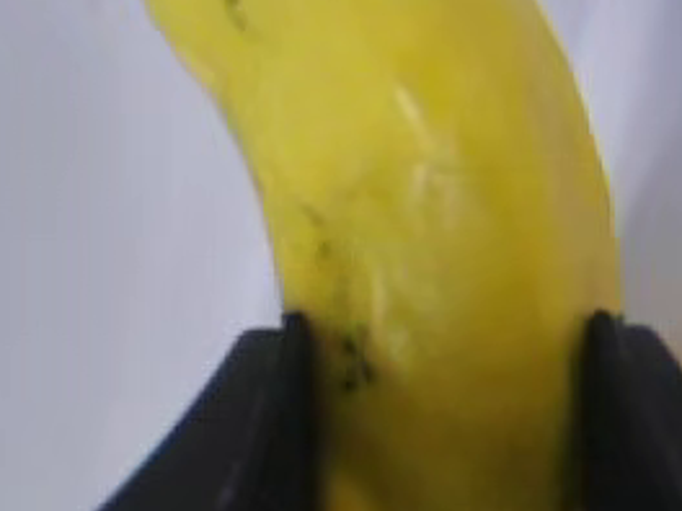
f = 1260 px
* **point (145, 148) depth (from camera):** 8.2 inches
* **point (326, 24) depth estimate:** 4.1 inches
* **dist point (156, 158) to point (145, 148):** 0.1 inches
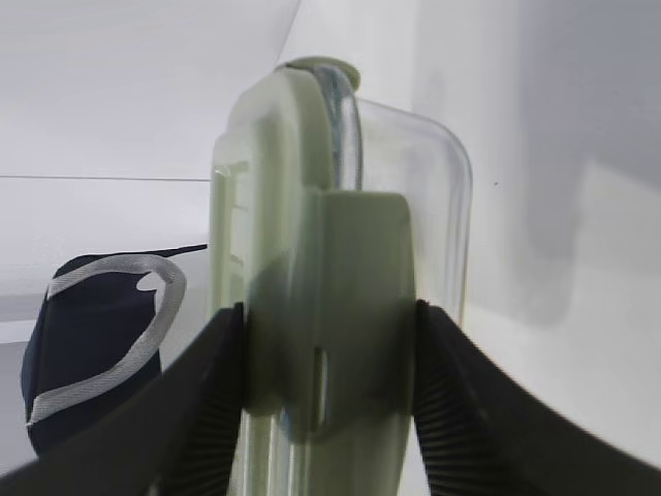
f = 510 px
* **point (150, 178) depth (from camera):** 29.4 inches
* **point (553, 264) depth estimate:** 7.6 inches
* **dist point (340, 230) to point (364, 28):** 10.9 inches
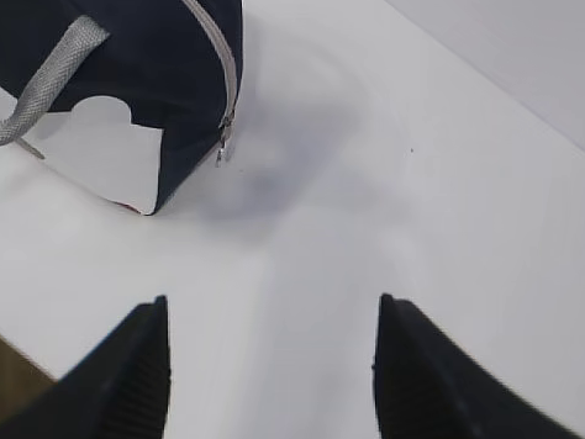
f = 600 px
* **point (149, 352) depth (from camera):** 4.0 inches
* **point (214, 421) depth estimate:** 18.4 inches
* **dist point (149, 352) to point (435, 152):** 23.9 inches
